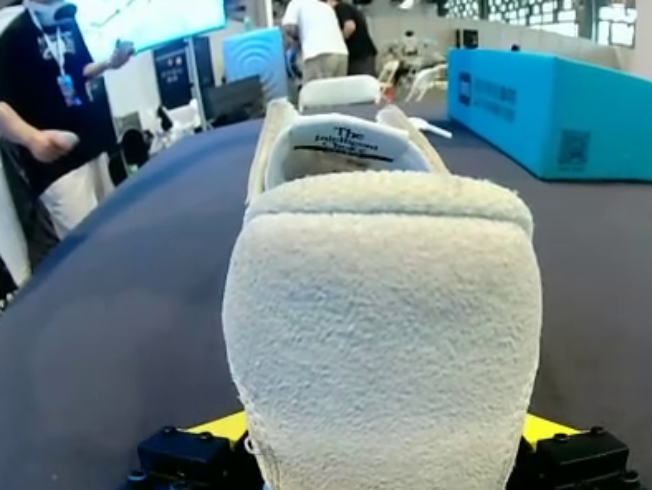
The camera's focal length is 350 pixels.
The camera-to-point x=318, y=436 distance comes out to 6.0 cm.
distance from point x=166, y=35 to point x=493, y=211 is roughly 193.9 cm
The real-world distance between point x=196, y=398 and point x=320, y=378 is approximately 13.2 cm.
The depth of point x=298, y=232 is 6.2 cm.
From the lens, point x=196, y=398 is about 15.9 cm away.
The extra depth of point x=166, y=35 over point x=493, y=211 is 135.5 cm.
